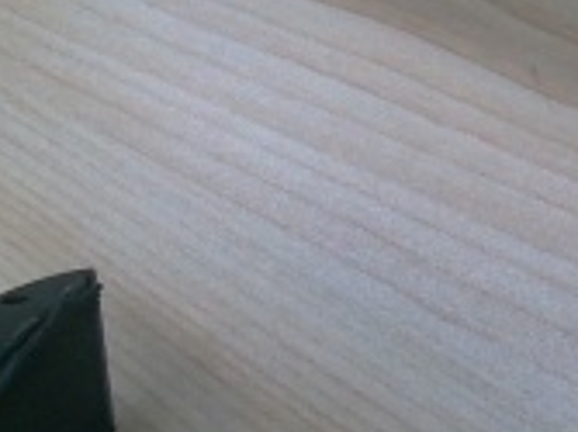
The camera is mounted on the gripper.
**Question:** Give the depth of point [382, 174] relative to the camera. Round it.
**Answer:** 12cm

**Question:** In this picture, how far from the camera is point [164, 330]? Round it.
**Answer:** 11cm

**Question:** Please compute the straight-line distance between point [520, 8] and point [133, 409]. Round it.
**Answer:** 10cm

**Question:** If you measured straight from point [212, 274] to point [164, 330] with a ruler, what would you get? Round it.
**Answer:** 1cm

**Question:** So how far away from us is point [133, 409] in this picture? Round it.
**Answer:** 10cm

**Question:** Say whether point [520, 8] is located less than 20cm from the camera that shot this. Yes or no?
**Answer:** yes

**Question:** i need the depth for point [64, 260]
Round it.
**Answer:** 12cm

